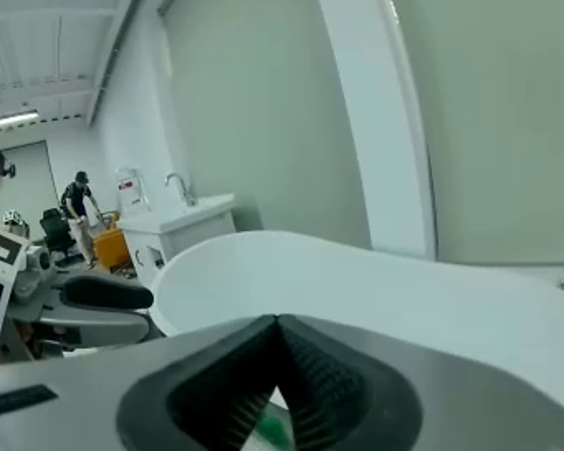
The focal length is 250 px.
Let me know the depth of the spot at <181, 104>. A rough figure will do. -> about 156 cm
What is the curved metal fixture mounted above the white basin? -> A faucet
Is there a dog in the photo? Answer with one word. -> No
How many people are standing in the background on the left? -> One person
closer one? the tub near <414, 294> / the spot at <344, 204> -> the tub near <414, 294>
Work out how far the spot at <159, 141> is from the camera's viewpoint. A rough figure will do. -> about 170 cm
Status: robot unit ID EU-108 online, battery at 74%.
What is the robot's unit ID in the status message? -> The robot's unit ID is EU-108.
Which one's further back, the spot at <169, 137> or the spot at <437, 189>? -> the spot at <169, 137>
